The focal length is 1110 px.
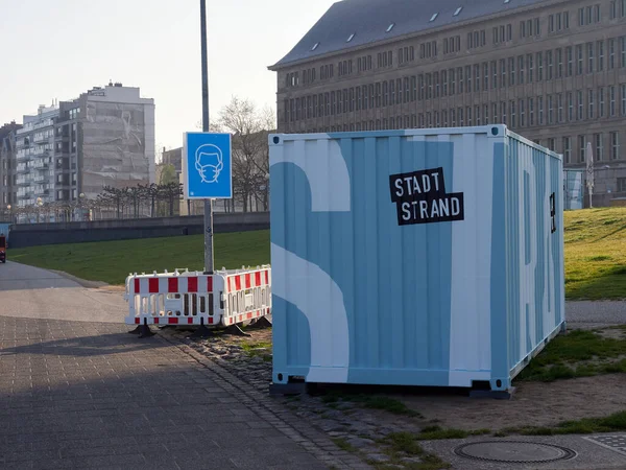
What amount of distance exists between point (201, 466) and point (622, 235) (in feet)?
115

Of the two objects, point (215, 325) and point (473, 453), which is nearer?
point (473, 453)

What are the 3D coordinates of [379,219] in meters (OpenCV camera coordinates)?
(0.67, -0.15, 11.20)

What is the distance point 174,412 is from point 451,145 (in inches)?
146

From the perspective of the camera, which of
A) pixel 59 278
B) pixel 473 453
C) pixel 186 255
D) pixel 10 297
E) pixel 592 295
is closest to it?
pixel 473 453

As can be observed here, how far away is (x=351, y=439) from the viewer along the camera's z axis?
8961 mm

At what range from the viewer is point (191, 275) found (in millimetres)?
18922

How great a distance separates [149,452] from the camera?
8.51 meters

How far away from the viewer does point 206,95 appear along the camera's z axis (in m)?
21.6

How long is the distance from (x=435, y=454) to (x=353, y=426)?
1.45 metres

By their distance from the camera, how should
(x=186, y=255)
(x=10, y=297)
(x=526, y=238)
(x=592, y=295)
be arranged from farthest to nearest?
(x=186, y=255) > (x=10, y=297) > (x=592, y=295) > (x=526, y=238)

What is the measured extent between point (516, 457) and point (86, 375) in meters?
6.77

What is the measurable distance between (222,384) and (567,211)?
4509 cm

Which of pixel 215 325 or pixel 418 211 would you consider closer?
pixel 418 211

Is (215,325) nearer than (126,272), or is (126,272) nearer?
(215,325)

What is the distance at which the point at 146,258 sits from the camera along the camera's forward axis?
59719mm

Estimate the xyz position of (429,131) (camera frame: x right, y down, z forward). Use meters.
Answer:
(1.16, -1.03, 11.05)

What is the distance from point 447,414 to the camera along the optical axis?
1003 cm

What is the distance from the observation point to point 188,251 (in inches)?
2490

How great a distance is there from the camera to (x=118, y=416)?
10242 mm

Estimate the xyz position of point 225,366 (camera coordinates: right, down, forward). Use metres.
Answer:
(-1.11, 1.66, 14.12)

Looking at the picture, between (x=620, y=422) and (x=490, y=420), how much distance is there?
1.11 metres

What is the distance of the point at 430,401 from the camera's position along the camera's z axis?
10.8 meters
